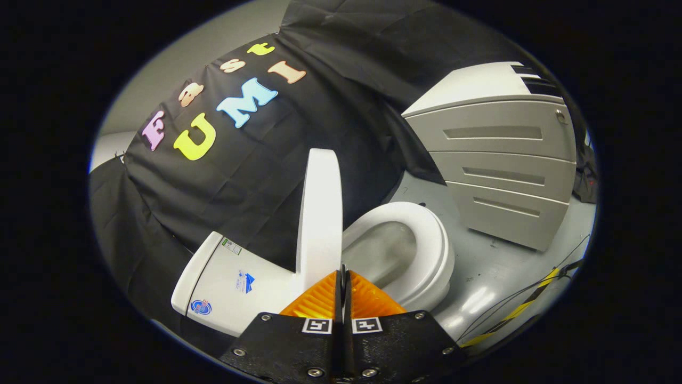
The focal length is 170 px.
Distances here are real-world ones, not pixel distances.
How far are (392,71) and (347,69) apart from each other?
30.7cm

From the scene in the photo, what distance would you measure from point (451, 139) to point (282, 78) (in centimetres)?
120.5

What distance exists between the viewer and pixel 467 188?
38.6 cm

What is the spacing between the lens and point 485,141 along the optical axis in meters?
0.23

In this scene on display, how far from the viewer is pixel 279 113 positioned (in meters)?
0.91

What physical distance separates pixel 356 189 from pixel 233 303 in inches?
39.23

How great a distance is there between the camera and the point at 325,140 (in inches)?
40.50

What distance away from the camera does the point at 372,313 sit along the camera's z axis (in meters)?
0.08

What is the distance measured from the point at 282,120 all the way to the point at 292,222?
73.1 cm

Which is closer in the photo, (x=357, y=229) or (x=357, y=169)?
(x=357, y=229)

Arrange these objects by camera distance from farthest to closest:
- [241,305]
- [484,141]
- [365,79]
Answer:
1. [365,79]
2. [241,305]
3. [484,141]

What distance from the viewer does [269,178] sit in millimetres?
957

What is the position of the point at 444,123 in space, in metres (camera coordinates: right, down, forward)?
(0.191, -0.171, 0.275)

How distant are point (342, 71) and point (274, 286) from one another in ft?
4.14

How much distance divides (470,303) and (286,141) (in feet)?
4.18

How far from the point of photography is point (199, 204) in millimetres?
809

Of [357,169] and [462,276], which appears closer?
[462,276]

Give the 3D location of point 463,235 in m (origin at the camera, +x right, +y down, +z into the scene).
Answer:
(0.474, 0.169, 0.582)

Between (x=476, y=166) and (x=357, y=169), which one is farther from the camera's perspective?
(x=357, y=169)

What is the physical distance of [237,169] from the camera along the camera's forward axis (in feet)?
2.90

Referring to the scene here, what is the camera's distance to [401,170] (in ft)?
4.05

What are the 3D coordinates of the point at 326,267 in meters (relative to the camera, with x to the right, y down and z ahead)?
(-0.017, 0.066, 0.135)

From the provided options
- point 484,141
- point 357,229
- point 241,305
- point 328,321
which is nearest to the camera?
point 328,321
